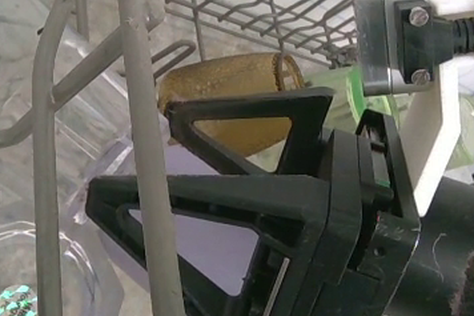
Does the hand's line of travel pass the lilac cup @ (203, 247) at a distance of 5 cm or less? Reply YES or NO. NO
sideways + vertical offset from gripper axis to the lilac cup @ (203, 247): left 0.3 cm, then down 6.6 cm
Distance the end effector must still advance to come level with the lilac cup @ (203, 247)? 8.4 cm
